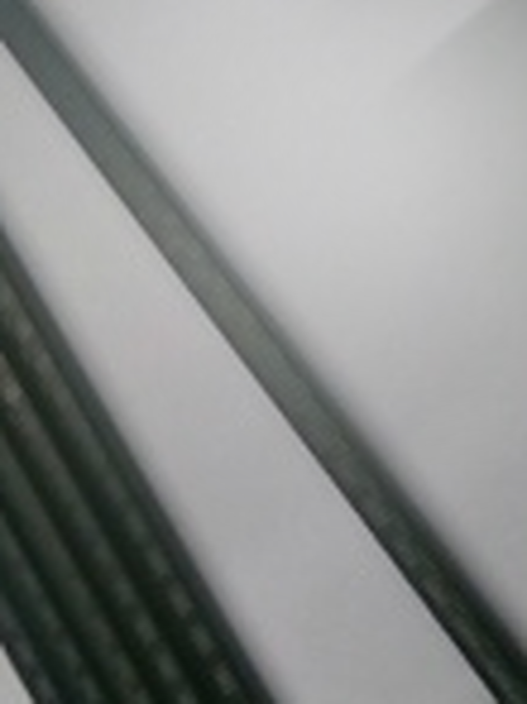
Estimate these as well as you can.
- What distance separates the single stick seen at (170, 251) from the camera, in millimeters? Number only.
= 122
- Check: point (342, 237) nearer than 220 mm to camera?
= Yes.
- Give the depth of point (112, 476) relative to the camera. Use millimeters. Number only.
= 119
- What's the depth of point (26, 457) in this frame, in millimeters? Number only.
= 125
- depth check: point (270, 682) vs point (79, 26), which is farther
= point (79, 26)
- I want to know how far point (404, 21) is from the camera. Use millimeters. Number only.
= 113
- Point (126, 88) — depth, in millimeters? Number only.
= 127
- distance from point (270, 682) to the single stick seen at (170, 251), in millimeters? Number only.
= 50
